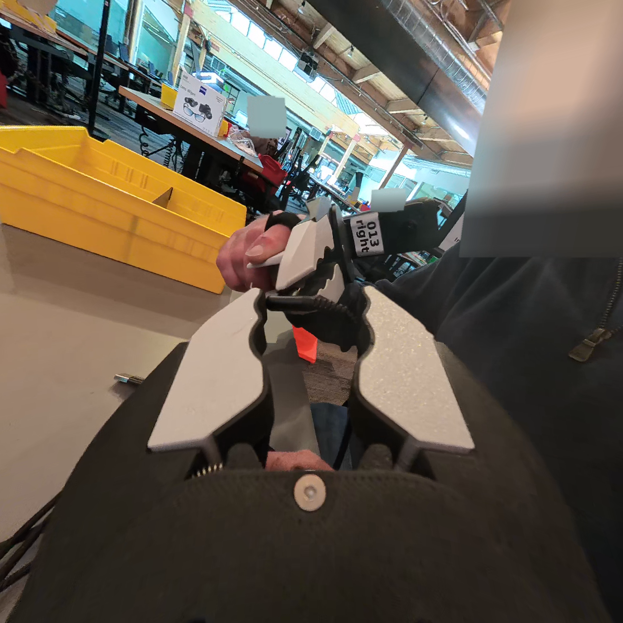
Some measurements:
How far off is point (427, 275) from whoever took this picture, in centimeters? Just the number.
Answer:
38.8
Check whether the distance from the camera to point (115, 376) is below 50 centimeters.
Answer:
Yes
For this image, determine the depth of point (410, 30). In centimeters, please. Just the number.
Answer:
292.2
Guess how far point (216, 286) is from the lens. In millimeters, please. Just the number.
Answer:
411
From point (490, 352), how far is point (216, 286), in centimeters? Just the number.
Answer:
37.0
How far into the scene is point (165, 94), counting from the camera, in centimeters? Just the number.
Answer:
169.5
